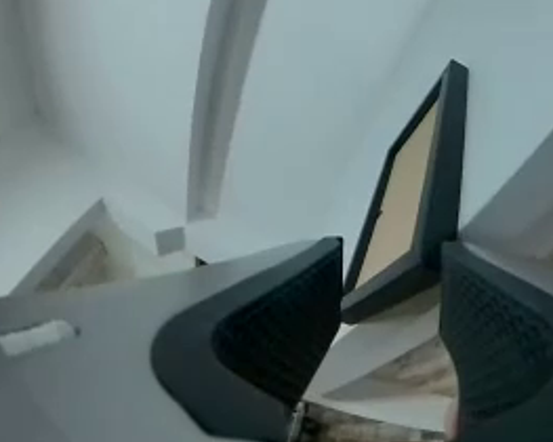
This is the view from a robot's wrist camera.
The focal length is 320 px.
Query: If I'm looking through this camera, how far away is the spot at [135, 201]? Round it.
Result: Approximately 236 cm.
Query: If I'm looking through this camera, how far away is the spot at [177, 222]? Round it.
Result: Approximately 235 cm.
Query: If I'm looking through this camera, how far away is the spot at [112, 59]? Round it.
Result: Approximately 149 cm.
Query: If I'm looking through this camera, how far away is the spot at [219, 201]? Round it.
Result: Approximately 223 cm.
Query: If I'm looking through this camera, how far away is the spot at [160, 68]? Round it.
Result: Approximately 136 cm.
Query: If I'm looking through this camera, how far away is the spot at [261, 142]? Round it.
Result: Approximately 161 cm.
